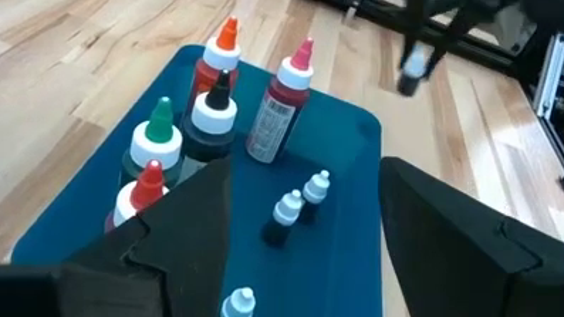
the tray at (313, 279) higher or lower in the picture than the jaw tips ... lower
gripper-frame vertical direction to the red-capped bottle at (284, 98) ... down
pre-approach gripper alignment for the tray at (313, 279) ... right: 2 cm; down: 18 cm
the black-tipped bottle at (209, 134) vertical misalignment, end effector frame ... down: 7 cm
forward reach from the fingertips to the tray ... 17 cm
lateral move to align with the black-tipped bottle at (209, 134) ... left: 5 cm
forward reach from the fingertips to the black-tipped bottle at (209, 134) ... 17 cm
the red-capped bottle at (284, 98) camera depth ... 37 cm
